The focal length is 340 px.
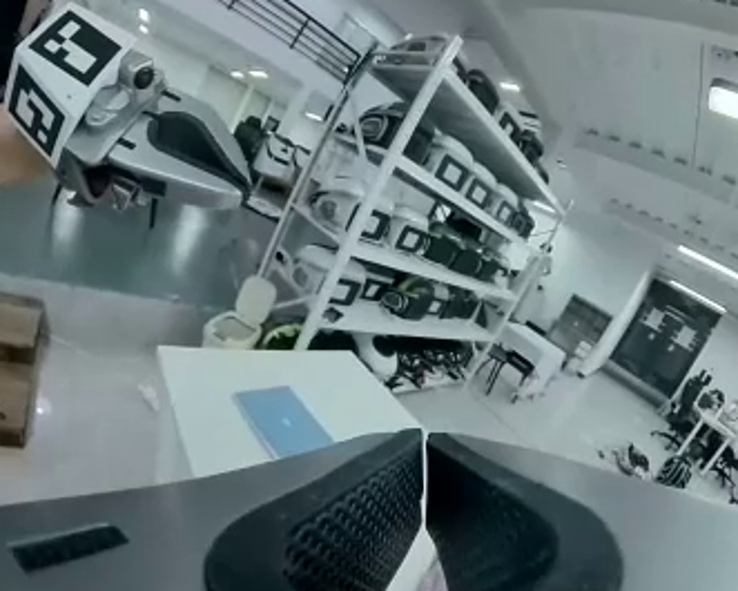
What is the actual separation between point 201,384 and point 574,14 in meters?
2.347

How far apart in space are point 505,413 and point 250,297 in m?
2.545

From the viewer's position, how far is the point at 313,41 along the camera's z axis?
6.097 meters

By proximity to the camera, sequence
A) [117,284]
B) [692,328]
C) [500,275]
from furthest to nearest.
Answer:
[692,328]
[500,275]
[117,284]

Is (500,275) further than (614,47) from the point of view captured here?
Yes

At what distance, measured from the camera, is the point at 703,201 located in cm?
248.9

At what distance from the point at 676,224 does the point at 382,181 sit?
15.342 feet

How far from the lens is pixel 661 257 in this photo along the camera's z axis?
4.370 metres

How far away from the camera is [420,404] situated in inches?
100.67

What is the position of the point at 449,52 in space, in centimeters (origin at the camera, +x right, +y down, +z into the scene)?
(30.2, -99.4, 114.6)

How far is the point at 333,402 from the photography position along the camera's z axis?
0.865 meters

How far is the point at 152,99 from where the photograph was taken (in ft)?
0.715

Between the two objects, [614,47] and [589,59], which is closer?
[614,47]

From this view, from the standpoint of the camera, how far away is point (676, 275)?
4.409 meters

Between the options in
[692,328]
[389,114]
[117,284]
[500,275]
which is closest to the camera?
[389,114]

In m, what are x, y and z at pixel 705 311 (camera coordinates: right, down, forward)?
(5.713, 0.397, 4.094)

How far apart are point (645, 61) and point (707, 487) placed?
16.047 ft

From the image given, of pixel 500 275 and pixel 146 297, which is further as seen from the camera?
pixel 500 275

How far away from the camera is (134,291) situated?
1689mm

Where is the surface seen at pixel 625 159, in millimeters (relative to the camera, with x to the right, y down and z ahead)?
(2492, -1325, 2557)

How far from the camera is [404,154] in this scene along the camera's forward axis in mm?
1466

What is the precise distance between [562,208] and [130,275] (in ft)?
10.228

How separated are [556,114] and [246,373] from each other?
3.181m
